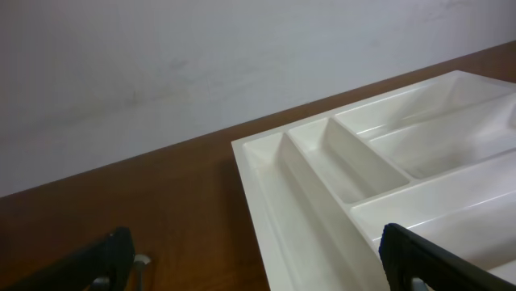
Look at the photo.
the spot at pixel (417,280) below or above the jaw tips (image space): Below.
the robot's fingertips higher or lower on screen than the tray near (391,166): Lower.
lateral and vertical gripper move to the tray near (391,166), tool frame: Right by 15.3cm, down by 8.2cm.
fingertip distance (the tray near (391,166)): 25.8cm.
